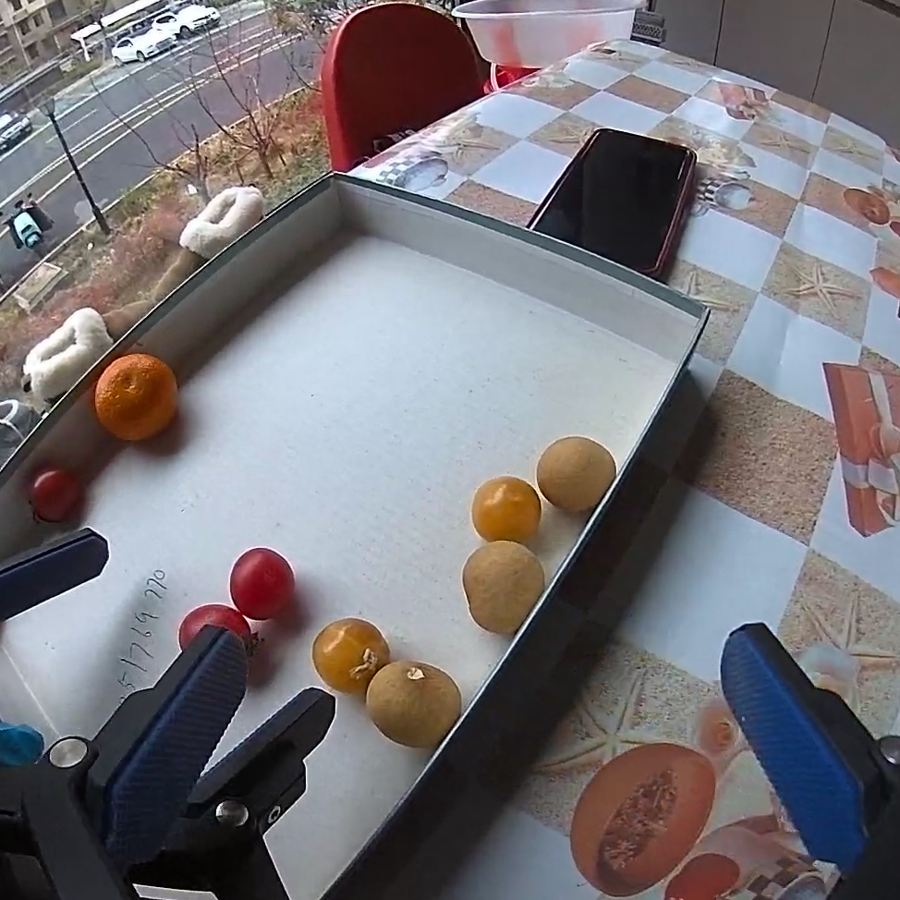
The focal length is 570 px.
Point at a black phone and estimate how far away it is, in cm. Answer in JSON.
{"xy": [622, 198], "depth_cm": 29.8}
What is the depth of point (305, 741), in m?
0.127
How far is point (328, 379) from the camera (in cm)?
23.7
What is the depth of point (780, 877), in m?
0.131
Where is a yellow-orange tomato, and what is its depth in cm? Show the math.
Location: (504, 510)
Opposite edges: (471, 507), (541, 511)
Span in pixels = √((541 − 471)² + (511 − 507)²) = 70 px
True span ≈ 2.3 cm
Depth = focal length × true span ÷ span in pixels = 570 × 2.3 ÷ 70 = 18.7 cm
